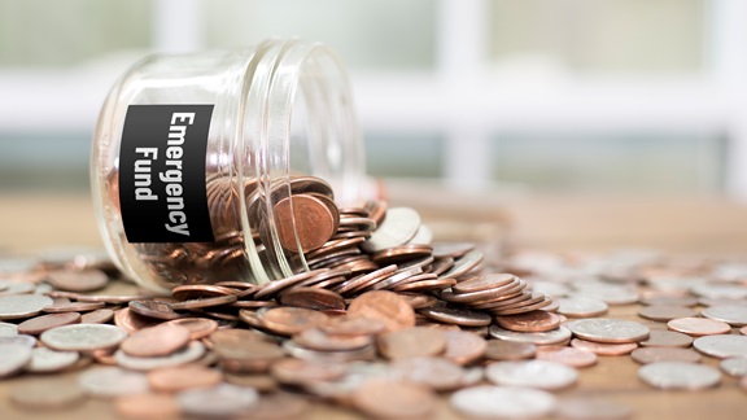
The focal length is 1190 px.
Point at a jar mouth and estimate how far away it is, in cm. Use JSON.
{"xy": [276, 149], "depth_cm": 34.6}
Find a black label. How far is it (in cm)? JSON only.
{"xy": [165, 174], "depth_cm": 34.1}
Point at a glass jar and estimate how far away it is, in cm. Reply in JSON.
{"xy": [223, 162], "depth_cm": 34.5}
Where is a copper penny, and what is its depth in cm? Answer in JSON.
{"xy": [330, 341], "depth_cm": 30.4}
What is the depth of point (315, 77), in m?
0.416
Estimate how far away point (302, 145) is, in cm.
42.8
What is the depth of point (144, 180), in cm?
34.3
